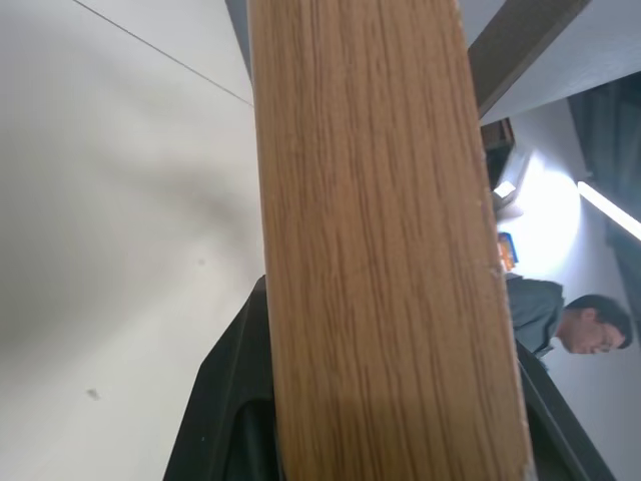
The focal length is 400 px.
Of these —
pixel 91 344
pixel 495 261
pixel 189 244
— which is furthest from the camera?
pixel 189 244

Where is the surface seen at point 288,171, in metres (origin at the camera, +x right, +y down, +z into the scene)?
(-0.005, -0.011, 0.063)

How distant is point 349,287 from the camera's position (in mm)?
60

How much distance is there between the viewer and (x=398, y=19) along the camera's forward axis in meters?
0.063

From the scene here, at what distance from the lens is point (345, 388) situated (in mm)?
59

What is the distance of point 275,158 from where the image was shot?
64 millimetres

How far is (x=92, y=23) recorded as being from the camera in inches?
10.39

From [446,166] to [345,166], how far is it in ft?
0.051

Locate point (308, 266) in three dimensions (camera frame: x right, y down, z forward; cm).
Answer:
(-0.2, 0.4, 6.1)

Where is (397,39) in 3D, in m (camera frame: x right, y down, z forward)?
(0.012, -0.033, 0.063)

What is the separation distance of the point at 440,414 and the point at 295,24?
6.5cm

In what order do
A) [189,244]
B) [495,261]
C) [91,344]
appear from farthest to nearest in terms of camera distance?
[189,244], [91,344], [495,261]

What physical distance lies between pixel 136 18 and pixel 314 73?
0.341 meters

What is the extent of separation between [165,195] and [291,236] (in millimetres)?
256

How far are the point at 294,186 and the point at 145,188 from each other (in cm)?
23.8

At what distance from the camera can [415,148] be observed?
6.1 centimetres

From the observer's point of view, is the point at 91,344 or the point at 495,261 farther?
the point at 91,344

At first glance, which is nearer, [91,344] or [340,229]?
[340,229]

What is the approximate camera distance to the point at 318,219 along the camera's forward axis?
0.202 ft

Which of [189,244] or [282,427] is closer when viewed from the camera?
[282,427]

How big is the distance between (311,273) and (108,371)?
0.590 feet

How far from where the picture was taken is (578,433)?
64 mm

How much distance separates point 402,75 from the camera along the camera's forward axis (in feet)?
0.207
